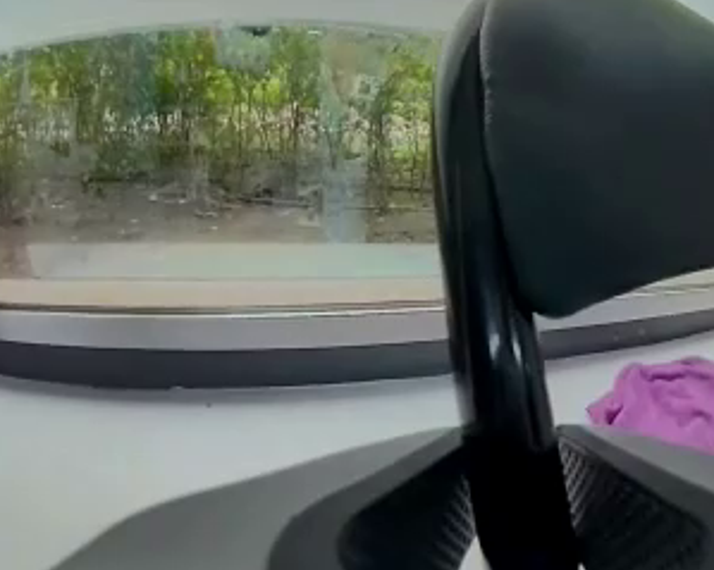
Prompt: Locate a black frame tube and estimate the distance from the camera (inches).
Response: (514, 518), 4 inches

Prompt: Any idea how far the surface at (712, 401) is from the surface at (390, 125)? I need it in inches. A rough figure will do. Reply in plain English.
Response: About 20 inches.

Prompt: In this image, which is closer: the surface at (335, 370) or the surface at (223, 466)? Reply in plain English.
Response: The surface at (223, 466) is closer to the camera.

